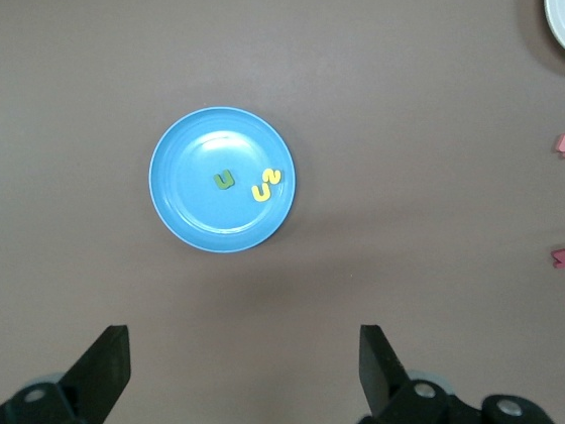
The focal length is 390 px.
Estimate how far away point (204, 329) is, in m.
0.577
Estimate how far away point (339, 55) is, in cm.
52.8
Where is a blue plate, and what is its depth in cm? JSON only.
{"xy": [187, 207], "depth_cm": 54.9}
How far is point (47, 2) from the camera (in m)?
0.530
